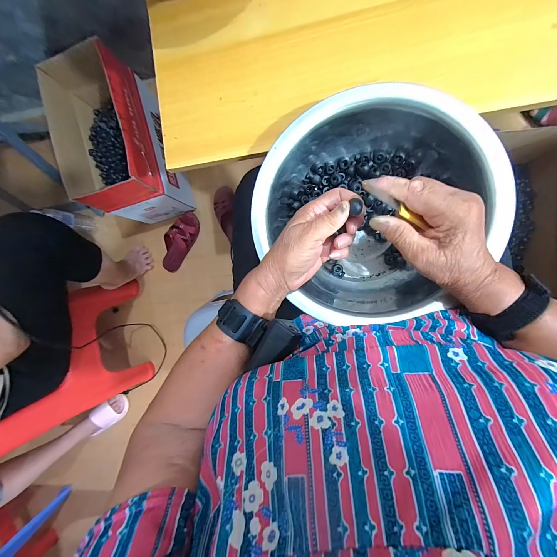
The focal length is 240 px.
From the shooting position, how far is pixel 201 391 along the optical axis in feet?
0.81

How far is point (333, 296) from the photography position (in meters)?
0.35

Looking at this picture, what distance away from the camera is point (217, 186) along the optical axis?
34.94 inches

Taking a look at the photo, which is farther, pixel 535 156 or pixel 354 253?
pixel 535 156

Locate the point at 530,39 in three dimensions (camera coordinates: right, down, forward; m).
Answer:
(0.317, -0.300, 0.300)

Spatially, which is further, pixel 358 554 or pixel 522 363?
pixel 522 363

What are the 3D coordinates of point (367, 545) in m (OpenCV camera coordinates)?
(0.043, 0.128, 0.115)

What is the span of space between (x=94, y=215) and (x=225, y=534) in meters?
1.20

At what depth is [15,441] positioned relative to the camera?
1.835 ft

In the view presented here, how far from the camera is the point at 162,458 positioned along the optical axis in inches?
8.37

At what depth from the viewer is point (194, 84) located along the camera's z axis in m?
0.36

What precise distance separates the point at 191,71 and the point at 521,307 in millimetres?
513

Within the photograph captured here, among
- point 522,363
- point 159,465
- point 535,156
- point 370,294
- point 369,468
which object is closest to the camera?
point 369,468

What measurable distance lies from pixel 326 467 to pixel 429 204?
0.702 ft

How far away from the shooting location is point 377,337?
22.0 cm

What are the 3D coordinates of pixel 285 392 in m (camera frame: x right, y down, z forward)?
(0.006, 0.091, 0.189)

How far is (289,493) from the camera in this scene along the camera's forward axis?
0.461 feet

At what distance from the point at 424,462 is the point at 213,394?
0.624ft

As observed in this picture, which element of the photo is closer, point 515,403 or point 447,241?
point 515,403

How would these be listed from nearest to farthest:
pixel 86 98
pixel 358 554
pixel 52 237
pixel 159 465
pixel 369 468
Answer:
1. pixel 358 554
2. pixel 369 468
3. pixel 159 465
4. pixel 52 237
5. pixel 86 98

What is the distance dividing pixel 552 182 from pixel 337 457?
821 millimetres

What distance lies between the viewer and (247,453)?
169 millimetres

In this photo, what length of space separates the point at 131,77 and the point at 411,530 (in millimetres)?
1014
